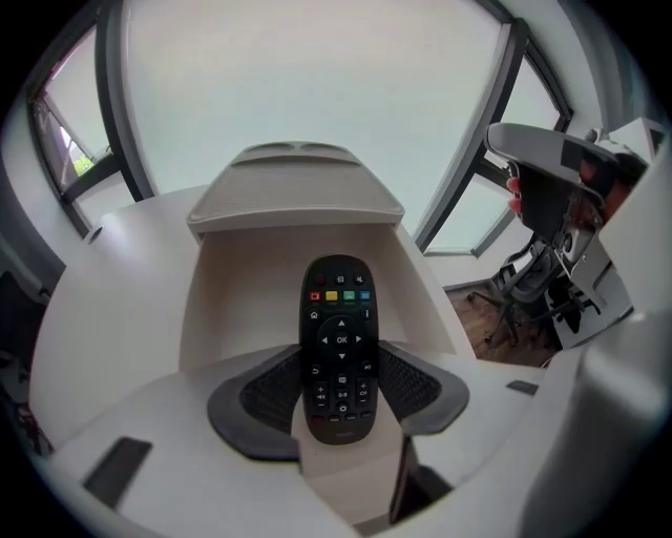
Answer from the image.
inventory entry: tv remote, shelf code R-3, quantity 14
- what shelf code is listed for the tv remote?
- shelf code R-3
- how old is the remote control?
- i can't tell its age from the photo.
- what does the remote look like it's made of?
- it looks like it's made of black plastic.
- How far into the scene is pixel x=458, y=265, counting from the camera (centimetres)?
- Measured from the camera, pixel x=458, y=265 is 127.3 cm away.
- The remote control at x=339, y=340 and pixel x=260, y=150: which one is nearer to the camera?
- Of the remote control at x=339, y=340 and pixel x=260, y=150, the one in front from the camera's view is the remote control at x=339, y=340.
- Compare pixel x=458, y=274 with pixel x=276, y=176: which one is closer to the camera?
- For pixel x=458, y=274 versus pixel x=276, y=176, closer to the camera is pixel x=276, y=176.
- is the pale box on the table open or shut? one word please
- open
- Estimate the distance between the camera and the spot at x=294, y=194. [centimetres]
- The distance between the lens and the spot at x=294, y=194 is 14.4 cm.
